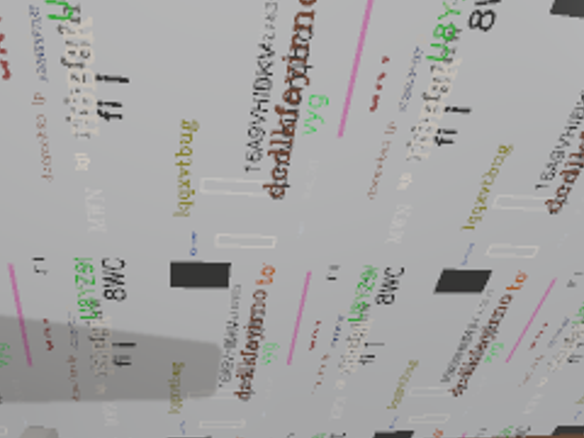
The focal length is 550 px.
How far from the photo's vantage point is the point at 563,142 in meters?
0.10

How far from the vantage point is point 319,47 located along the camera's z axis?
0.09 meters

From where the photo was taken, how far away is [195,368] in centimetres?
12.1

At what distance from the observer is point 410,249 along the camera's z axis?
0.11m

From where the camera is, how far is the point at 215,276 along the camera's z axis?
0.11 meters

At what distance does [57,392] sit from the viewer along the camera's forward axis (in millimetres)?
118
